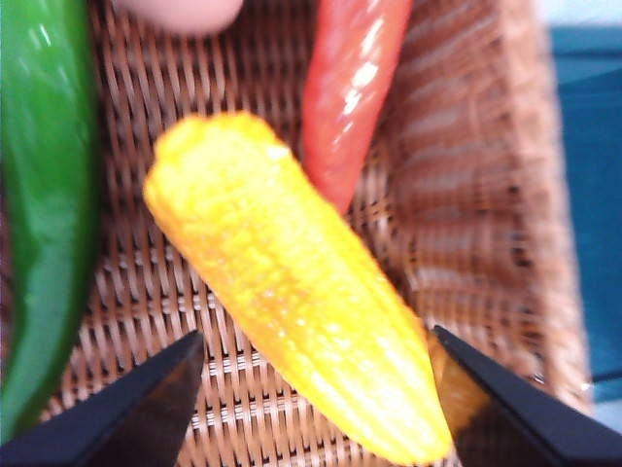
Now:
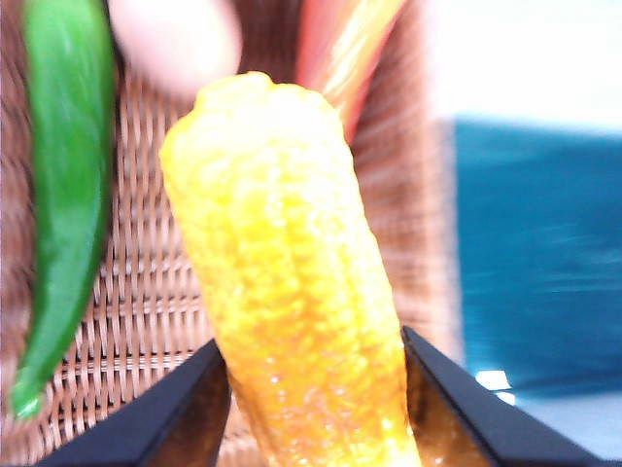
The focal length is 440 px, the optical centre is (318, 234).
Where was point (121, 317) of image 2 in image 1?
[137, 320]
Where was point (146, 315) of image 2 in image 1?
[166, 316]
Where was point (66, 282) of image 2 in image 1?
[54, 291]
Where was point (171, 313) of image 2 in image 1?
[197, 312]
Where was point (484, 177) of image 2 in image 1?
[589, 108]
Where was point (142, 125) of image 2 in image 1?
[134, 74]
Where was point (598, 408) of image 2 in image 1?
out of view
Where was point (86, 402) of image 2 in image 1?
hidden
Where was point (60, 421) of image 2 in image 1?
hidden
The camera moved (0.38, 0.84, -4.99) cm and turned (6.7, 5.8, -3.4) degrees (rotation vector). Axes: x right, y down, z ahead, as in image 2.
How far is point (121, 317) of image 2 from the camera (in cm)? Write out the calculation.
In image 1: (137, 320)
Lens distortion: small
Corrected for the turn = (137, 320) rotated by (-6.7, -5.8, 3.4) degrees = (69, 367)
Parallax in x = 69 − 121 = -52 px
Pixels from centre = 69 − 318 = -249 px
Depth = (focal length × move right − pixels from centre × move ahead) / parallax = (440 × 0.38 − (-249) × (-4.99)) / (-52) = (167.2 − 1242.51) / (-52) = -1075.31 / (-52) = 20.7 cm
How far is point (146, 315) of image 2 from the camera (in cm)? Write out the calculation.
In image 1: (166, 316)
Lens distortion: small
Corrected for the turn = (166, 316) rotated by (-6.7, -5.8, 3.4) degrees = (102, 364)
Parallax in y = 364 − 315 = 49 px
Pixels from centre = 364 − 234 = 130 px
Depth = (focal length × move down − pixels from centre × move ahead) / parallax = (440 × 0.84 − 130 × (-4.99)) / 49 = (369.6 − (-648.7)) / 49 = 1018.3 / 49 = 20.8 cm
